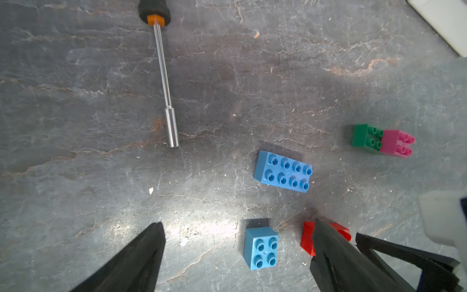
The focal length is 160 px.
Is it the long green brick located at <366, 138> or the red brick located at <306, 237> that's closer to the gripper fingers?
=> The red brick.
Is the short pink brick located at <396, 143> found on the right side of the jaws from the camera's view? True or false?
=> True.
What forward advance puts the fingertips level with the long blue brick located at <282, 172>?
=> 8.4 cm.
Quick one: gripper-relative move to the screwdriver, all three components?
=> Left by 6.3 cm, up by 7.2 cm and forward by 9.0 cm.
Along the gripper's pointing direction, how far is the fingertip plane from the short blue brick located at <261, 247>?
=> 4.4 cm.
What left-right and up-down translation of the end effector aligns it with the short blue brick located at <261, 247>, leaving depth alone?
=> Right by 2.7 cm and down by 8.2 cm.
